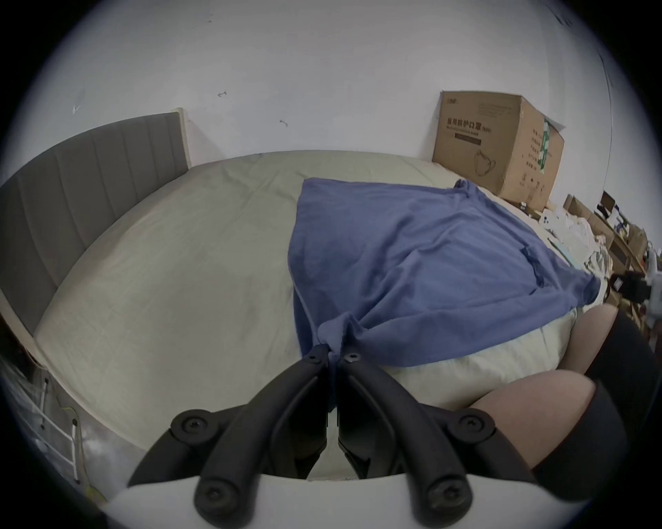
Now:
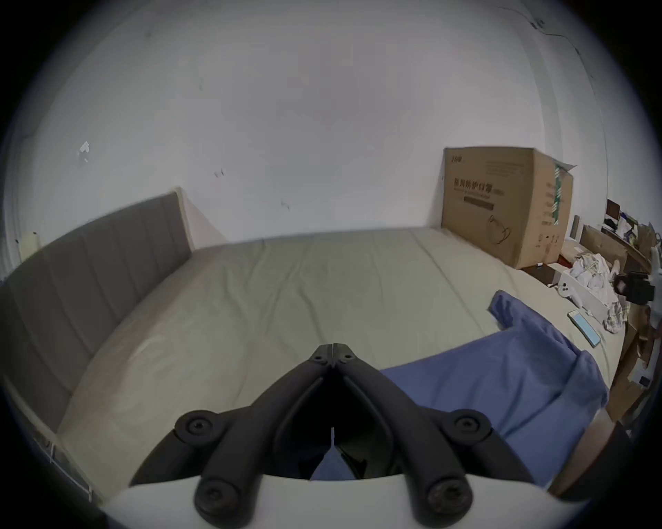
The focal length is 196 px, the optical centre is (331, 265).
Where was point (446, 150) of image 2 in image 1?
[442, 93]
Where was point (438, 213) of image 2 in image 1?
[430, 148]
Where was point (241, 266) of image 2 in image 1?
[240, 165]
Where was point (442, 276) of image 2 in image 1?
[425, 178]
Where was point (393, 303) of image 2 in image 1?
[378, 181]
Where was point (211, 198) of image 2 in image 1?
[214, 116]
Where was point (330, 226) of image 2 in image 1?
[325, 145]
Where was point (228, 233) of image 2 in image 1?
[227, 149]
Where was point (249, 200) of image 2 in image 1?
[250, 117]
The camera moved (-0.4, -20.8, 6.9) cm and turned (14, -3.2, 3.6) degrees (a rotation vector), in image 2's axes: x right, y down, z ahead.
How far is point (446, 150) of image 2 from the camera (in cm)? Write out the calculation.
Match in image 1: (442, 93)
Lens distortion: too large to triangulate
Depth ≈ 89.0 cm
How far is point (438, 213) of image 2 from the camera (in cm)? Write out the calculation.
Match in image 1: (430, 148)
Lens distortion: too large to triangulate
Depth ≈ 107.7 cm
